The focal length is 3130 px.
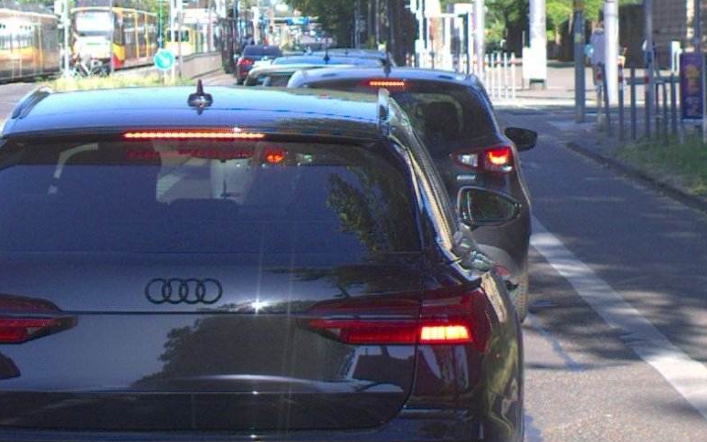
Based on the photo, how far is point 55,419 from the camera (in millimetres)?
8184

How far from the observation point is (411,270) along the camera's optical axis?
324 inches

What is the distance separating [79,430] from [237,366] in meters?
0.45

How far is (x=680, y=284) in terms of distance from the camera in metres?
21.4

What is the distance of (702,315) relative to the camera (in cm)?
1902

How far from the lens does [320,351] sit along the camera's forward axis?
8205 millimetres

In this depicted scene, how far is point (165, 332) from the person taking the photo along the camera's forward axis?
8.17 metres

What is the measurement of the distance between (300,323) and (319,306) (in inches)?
3.2

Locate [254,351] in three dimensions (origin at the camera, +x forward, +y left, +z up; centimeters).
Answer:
(817, 26, -34)

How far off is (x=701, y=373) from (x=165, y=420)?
7.52 m

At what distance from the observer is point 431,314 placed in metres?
8.18

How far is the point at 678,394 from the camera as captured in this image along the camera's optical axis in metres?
14.5

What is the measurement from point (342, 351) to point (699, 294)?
1262 centimetres

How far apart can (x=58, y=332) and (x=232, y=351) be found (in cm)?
48

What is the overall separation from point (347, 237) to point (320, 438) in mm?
527

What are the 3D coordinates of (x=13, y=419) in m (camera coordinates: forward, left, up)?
(8.24, 0.89, -0.52)

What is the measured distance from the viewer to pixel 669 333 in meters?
17.8

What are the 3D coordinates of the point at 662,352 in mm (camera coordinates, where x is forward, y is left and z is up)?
(16726, -1646, -697)
